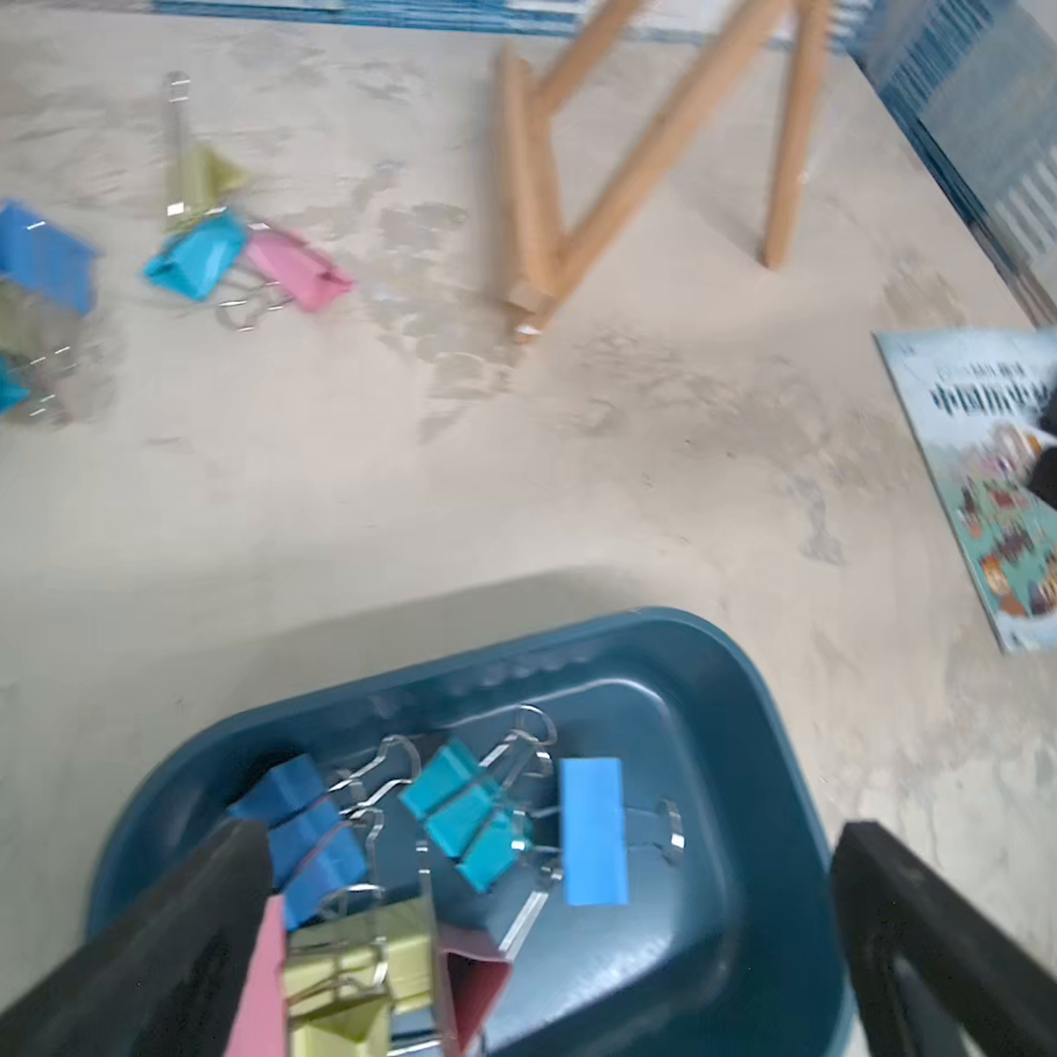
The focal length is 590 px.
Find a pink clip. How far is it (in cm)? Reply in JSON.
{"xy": [294, 266], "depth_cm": 32.1}
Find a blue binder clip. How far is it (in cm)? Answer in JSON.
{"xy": [24, 247], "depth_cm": 25.8}
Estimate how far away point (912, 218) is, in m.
0.520
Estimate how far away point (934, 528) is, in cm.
38.5
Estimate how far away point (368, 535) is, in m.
0.292
